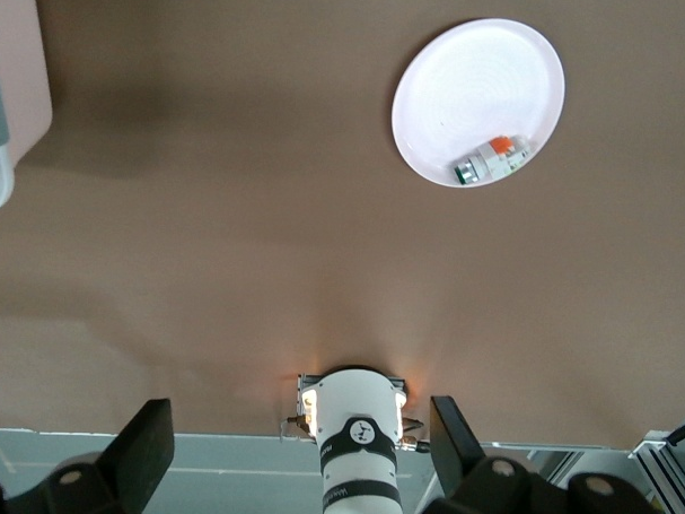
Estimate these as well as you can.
Query: sideways move needed to align with the white plate at (x=486, y=81)?
Result: right by 184 millimetres
Query: Along the approach axis only, how far from the fingertips to the white plate at (x=486, y=81)?
Result: 331 millimetres
Query: How far vertically does the white plate at (x=486, y=81) sit from the gripper's forward line, in the gripper's own frame?
Result: up by 199 millimetres
